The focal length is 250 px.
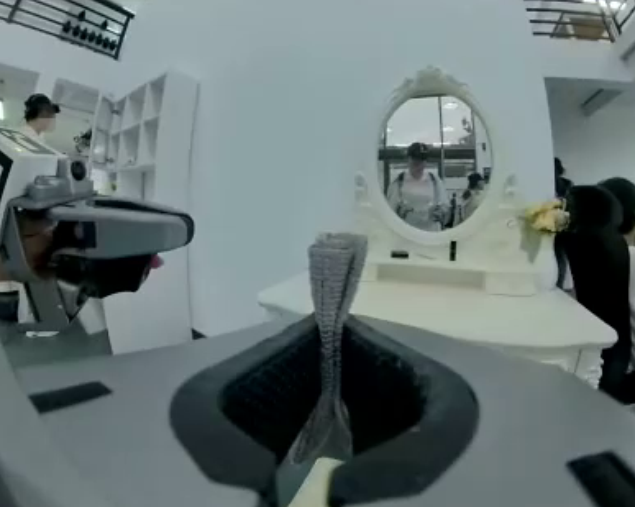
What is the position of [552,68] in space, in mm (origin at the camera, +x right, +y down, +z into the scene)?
(1636, -1182, 950)

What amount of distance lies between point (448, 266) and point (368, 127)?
66.2 centimetres

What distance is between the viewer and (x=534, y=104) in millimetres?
635

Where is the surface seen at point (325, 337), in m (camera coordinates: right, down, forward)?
(0.003, 0.036, 0.109)

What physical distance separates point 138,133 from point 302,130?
1329mm

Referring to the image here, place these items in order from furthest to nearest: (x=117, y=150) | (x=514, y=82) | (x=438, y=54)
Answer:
(x=117, y=150) → (x=438, y=54) → (x=514, y=82)

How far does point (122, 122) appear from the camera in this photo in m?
1.535

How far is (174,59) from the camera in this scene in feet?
4.984

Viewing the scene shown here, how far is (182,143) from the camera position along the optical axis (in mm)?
1457

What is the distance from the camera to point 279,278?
1322mm

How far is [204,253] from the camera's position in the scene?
5.152 feet

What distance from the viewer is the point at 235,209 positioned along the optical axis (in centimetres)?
138.3

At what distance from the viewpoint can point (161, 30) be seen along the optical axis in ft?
5.238

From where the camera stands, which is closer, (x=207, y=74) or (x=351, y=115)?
(x=351, y=115)

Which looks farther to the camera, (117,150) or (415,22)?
(117,150)

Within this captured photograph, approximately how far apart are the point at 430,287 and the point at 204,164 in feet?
4.794

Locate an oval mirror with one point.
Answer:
[437, 163]

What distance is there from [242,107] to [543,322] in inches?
65.42

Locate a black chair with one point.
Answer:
(596,276)
